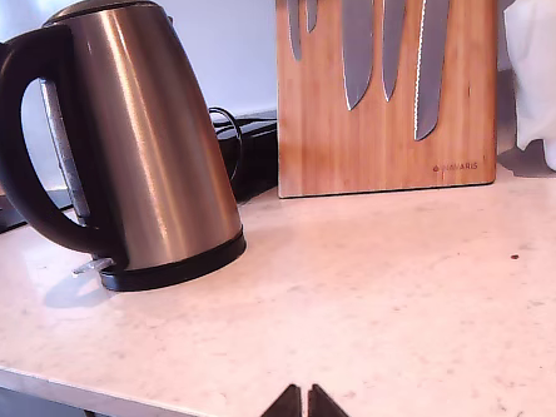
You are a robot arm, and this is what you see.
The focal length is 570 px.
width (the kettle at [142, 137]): 19.1 cm
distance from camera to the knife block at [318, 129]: 73.7 cm
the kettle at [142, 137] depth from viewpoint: 48.5 cm
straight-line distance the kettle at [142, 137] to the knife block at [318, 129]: 30.8 cm
